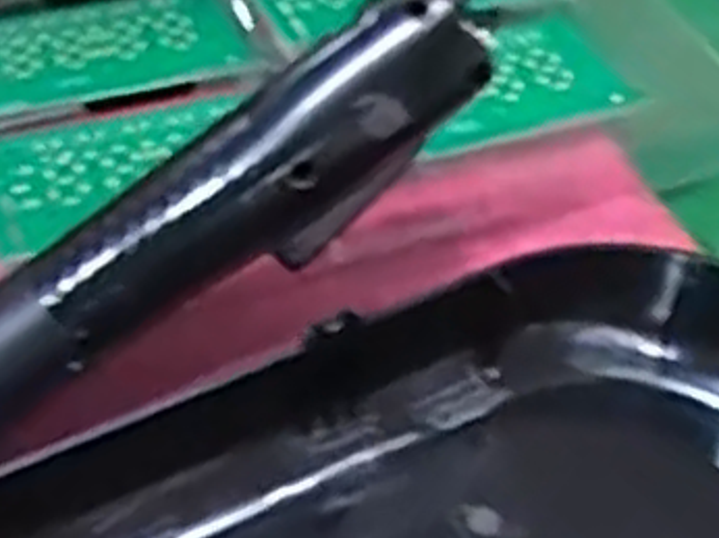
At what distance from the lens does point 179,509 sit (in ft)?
1.138

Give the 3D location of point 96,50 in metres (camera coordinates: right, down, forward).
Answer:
(-0.094, -0.078, 0.476)

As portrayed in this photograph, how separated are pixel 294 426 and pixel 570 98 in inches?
6.86

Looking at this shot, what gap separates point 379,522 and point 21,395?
100mm

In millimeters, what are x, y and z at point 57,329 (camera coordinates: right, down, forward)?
(-79, 16, 350)

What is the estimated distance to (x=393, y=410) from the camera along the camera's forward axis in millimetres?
371

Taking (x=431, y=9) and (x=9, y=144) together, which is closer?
(x=431, y=9)

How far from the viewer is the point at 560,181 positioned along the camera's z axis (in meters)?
0.446

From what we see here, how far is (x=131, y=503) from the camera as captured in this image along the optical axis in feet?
1.112

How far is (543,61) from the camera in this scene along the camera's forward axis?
18.79 inches

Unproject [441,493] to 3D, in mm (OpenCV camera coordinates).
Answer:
(22, 60, 362)

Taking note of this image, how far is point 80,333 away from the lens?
34.9cm

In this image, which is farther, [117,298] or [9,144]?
[9,144]

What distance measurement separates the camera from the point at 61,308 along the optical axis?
35.0 cm

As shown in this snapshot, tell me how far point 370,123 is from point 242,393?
0.077 meters

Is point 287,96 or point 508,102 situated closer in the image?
point 287,96

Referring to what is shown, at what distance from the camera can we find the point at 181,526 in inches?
13.68

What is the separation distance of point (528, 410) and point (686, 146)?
0.420ft

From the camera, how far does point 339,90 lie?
35.2 centimetres

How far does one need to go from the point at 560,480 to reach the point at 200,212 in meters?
0.120

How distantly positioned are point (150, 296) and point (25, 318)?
33 mm
